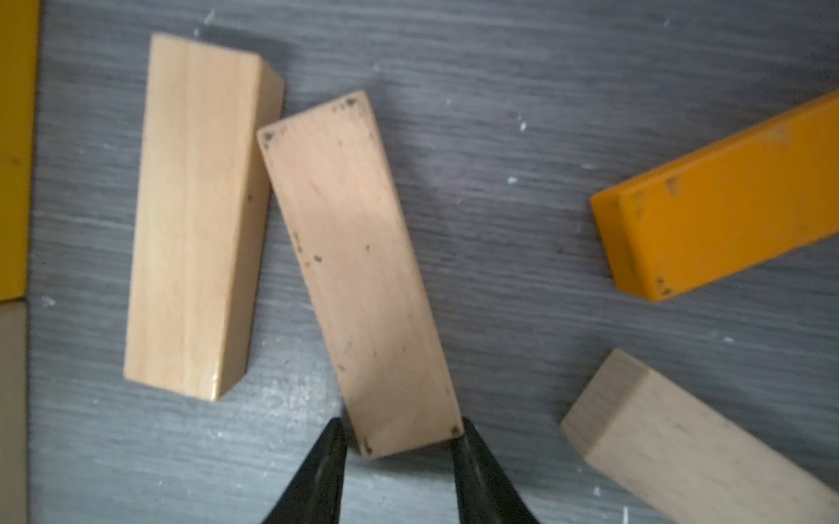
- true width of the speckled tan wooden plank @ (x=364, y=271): 3 cm
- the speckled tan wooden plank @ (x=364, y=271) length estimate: 9 cm
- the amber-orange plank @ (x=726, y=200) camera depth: 7 cm
